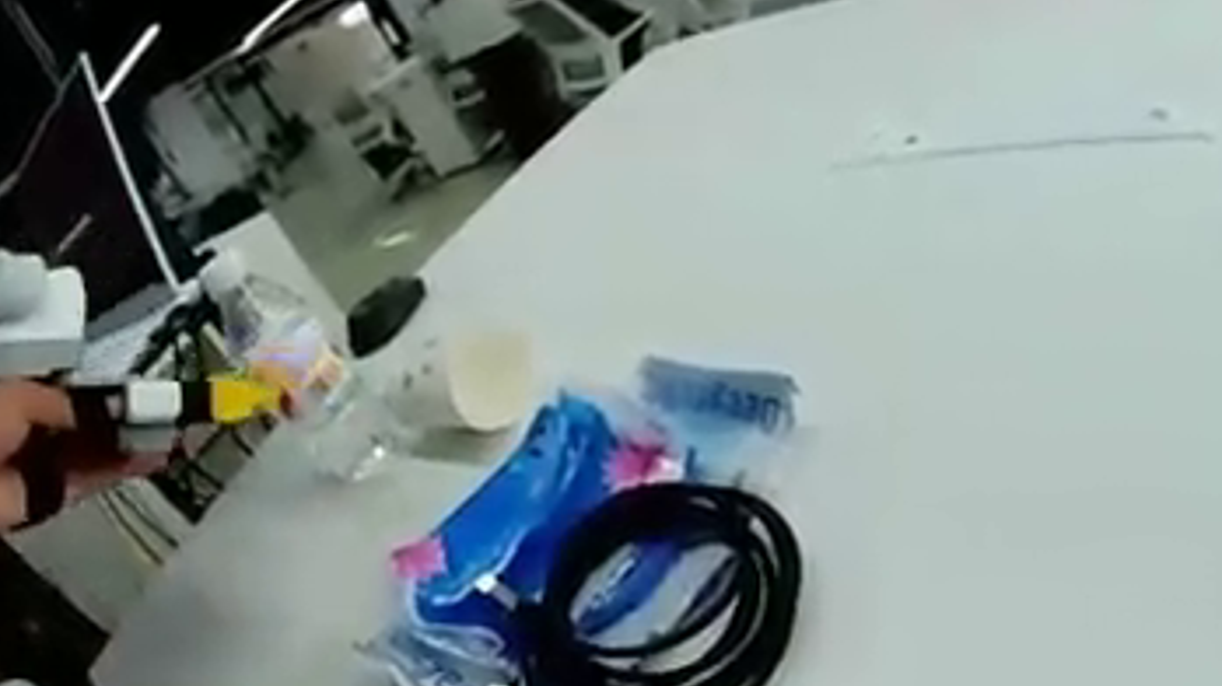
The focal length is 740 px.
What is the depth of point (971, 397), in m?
0.294
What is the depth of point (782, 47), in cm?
82.8
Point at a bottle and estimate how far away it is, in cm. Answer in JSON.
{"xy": [271, 330], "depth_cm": 42.9}
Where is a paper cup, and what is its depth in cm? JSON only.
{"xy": [474, 383], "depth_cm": 44.1}
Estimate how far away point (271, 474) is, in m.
0.579
